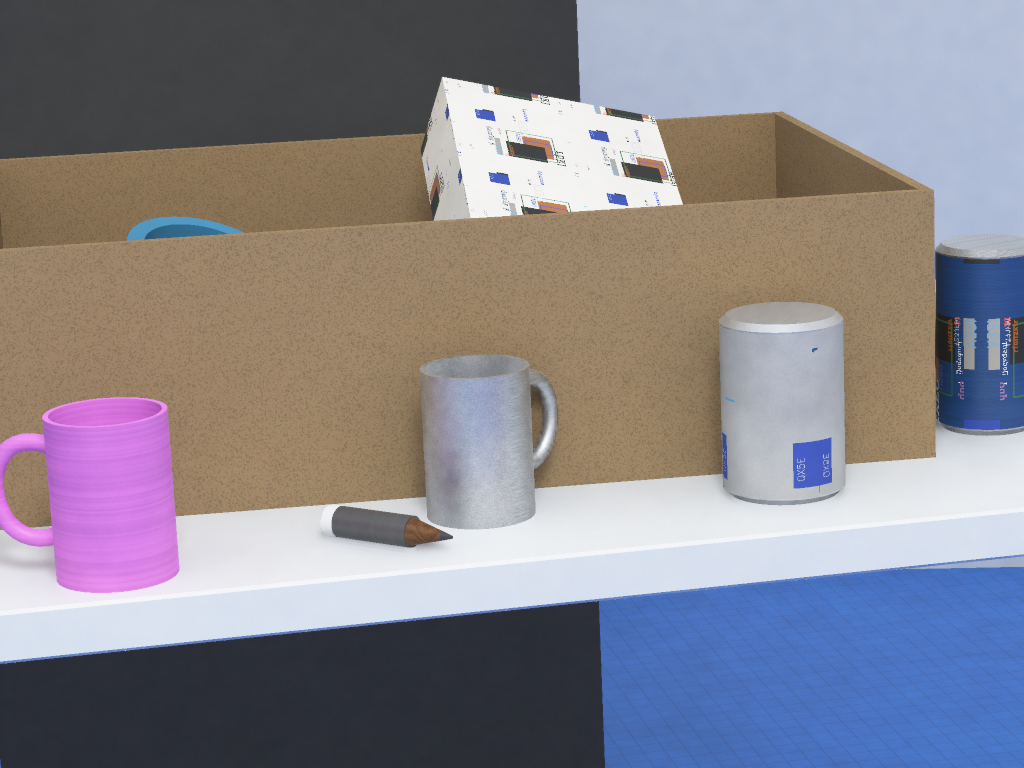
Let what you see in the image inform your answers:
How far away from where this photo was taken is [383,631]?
3257 millimetres

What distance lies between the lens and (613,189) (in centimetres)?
177.3

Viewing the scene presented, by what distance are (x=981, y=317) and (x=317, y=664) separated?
172.0 cm

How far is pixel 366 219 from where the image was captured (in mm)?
1956

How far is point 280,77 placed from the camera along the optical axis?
121.30 inches

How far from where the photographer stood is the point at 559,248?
1578 mm

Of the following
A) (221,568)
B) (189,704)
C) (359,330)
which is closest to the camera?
(221,568)

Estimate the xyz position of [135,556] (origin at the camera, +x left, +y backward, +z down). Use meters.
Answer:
(0.208, -1.438, 0.095)

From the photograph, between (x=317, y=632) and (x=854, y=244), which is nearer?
(x=854, y=244)

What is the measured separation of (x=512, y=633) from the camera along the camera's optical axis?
3.292m

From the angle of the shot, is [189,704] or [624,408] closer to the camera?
[624,408]

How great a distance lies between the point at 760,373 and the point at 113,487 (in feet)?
1.261

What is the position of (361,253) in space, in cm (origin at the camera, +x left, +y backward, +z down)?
(9.0, -156.3, -7.8)

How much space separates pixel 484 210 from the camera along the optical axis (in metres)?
1.702

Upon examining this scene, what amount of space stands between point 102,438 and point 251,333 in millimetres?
171

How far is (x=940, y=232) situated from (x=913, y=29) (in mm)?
322

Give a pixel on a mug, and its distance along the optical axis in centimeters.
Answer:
[103,494], 142.6 centimeters

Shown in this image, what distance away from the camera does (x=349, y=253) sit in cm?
156.2
